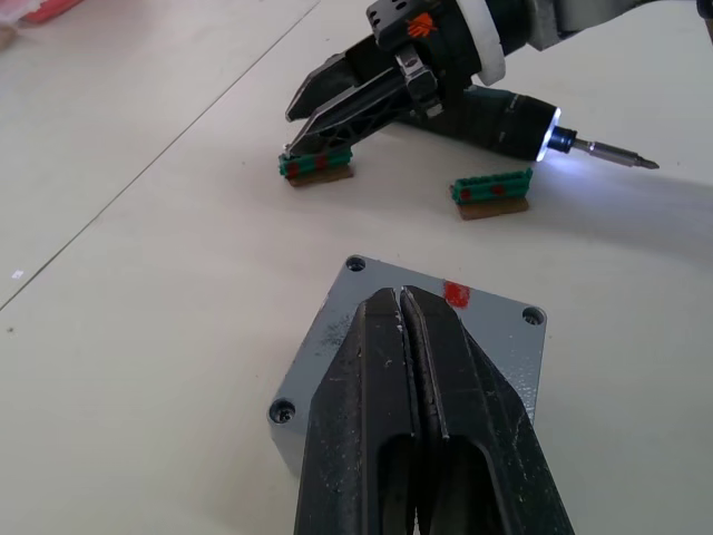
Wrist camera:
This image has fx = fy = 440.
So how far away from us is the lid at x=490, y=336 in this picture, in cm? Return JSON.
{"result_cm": 14.8}

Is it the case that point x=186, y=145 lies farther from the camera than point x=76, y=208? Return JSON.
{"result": true}

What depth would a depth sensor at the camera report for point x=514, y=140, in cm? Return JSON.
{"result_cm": 27.5}

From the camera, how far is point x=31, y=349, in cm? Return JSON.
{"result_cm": 20.3}

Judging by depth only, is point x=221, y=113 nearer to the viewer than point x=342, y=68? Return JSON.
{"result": false}

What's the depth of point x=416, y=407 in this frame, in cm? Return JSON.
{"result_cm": 6.2}

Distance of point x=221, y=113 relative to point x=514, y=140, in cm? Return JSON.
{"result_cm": 21.2}

